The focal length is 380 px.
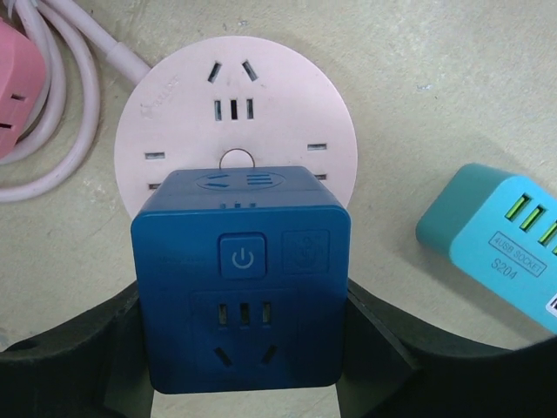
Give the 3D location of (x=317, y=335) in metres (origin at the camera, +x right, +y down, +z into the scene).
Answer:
(0.011, 0.036, 0.109)

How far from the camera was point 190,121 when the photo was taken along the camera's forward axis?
5.84 inches

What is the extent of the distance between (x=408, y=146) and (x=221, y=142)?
0.096m

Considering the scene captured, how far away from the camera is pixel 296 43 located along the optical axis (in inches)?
6.81

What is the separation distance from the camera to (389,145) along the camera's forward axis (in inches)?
7.49

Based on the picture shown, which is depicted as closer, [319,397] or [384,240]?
[384,240]

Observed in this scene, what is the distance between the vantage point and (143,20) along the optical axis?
0.163 m

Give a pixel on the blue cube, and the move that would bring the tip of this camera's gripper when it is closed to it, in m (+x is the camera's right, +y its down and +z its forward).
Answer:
(241,260), offset (0.003, -0.014, -0.047)

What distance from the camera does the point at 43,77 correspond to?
0.151 metres

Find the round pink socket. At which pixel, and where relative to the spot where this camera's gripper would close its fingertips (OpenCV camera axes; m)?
(236, 97), offset (-0.004, -0.072, 0.001)

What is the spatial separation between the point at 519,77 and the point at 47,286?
258 mm

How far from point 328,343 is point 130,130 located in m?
0.108

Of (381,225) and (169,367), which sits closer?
(169,367)

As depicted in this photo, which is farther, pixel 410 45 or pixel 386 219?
pixel 386 219

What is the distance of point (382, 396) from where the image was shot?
86 millimetres

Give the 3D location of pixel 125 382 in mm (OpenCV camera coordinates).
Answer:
(-40, 45, 94)

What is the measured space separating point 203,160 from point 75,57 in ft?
0.253

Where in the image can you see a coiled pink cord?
[55,95]

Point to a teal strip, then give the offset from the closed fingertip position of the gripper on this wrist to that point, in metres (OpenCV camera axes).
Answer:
[519,235], offset (0.120, -0.016, 0.029)

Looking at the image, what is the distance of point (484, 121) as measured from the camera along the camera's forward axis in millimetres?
193

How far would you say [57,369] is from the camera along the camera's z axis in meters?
0.060
